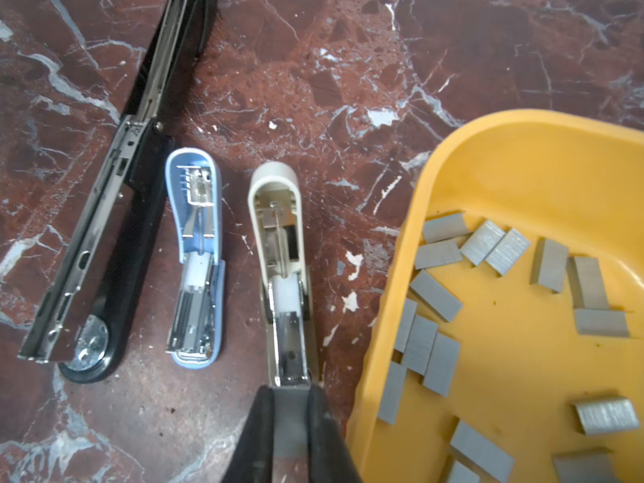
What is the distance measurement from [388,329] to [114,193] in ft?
0.516

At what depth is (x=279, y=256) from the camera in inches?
5.35

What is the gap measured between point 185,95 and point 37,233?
13.8 cm

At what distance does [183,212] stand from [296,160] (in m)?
0.082

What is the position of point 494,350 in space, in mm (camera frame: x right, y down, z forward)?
(91, 55, 159)

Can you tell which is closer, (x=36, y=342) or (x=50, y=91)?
(x=36, y=342)

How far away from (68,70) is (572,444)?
400mm

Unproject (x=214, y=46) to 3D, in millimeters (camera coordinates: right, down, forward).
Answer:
(-88, -147, 212)

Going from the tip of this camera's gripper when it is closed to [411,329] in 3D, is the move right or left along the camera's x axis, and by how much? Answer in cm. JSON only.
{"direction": "right", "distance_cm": 6.1}

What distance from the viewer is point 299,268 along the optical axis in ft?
0.464

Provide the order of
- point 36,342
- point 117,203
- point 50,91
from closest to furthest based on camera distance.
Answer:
1. point 36,342
2. point 117,203
3. point 50,91

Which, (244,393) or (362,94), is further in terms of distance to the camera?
(362,94)

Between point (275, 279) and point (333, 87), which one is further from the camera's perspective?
point (333, 87)

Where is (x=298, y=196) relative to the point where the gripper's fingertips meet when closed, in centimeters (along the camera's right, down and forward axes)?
(0.3, -6.9, 2.0)

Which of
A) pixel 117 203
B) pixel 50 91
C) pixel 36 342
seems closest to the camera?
pixel 36 342

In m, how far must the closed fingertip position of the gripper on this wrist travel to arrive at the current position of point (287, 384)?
0.044

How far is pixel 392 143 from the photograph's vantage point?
0.196 m

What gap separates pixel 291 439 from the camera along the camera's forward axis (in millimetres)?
82

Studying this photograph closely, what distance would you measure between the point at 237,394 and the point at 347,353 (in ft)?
0.214

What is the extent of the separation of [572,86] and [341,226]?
7.55 inches

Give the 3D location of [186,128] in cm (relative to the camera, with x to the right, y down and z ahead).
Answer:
(-10.1, -7.8, 19.0)

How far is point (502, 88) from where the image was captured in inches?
8.42

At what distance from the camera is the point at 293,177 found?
0.116 meters

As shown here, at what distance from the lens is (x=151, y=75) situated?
0.171 m

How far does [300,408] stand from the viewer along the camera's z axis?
87mm

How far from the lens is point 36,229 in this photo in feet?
0.532

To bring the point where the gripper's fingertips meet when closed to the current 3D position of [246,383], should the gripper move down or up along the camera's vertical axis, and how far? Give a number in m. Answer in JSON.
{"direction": "down", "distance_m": 0.024}
